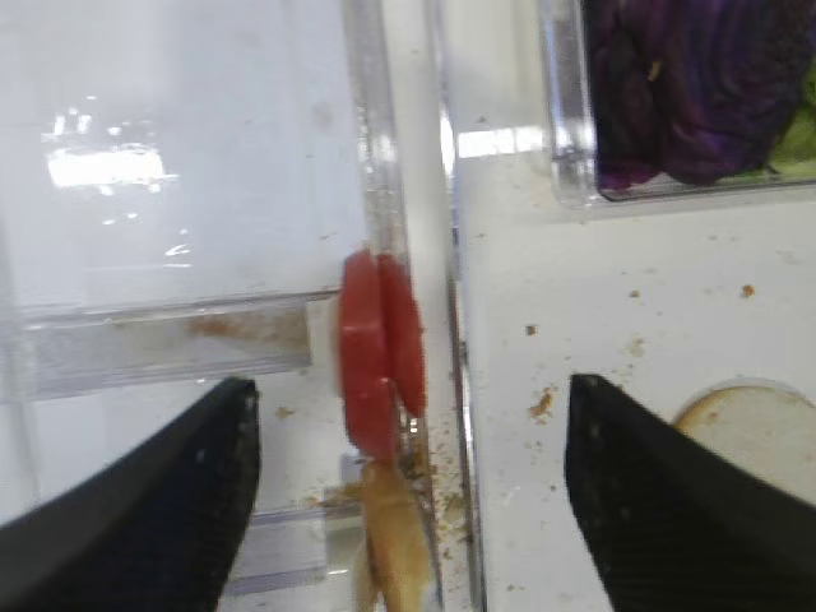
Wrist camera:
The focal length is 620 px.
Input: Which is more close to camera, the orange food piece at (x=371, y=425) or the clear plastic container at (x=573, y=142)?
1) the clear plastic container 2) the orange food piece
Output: 2)
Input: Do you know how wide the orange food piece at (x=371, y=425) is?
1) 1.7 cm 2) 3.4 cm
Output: 1)
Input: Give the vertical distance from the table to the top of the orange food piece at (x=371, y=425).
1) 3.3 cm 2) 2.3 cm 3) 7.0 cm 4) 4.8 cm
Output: 3)
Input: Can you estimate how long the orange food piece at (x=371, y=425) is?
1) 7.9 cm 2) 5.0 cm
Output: 1)
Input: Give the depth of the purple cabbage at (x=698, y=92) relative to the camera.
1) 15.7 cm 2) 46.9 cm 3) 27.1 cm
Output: 3)
